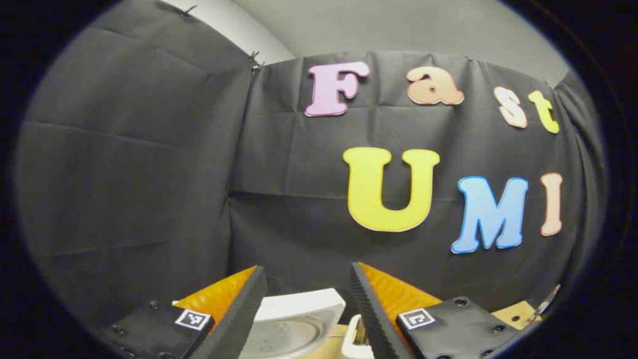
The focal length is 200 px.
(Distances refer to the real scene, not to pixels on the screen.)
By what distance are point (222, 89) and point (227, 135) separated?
266 millimetres

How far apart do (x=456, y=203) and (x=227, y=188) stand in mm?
948

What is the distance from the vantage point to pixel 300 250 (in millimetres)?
725

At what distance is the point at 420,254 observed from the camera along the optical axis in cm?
61.3

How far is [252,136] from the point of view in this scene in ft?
2.903

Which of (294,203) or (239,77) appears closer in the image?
(294,203)

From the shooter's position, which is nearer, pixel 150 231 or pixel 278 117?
pixel 150 231

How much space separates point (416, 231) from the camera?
632mm

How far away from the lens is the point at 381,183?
70.4 cm

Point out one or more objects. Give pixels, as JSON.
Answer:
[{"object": "white chopstick holder", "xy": [357, 352]}]

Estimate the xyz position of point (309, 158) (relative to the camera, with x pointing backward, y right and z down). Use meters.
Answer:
(-0.793, -0.038, -0.097)

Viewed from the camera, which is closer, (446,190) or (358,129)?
(446,190)

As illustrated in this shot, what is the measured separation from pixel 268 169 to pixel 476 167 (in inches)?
33.78

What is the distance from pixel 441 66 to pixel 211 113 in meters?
1.120

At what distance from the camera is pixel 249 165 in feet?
2.791

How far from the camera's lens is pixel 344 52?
2.816ft

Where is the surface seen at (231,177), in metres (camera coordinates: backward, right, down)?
(-0.849, -0.401, -0.010)

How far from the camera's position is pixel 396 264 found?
0.632 meters
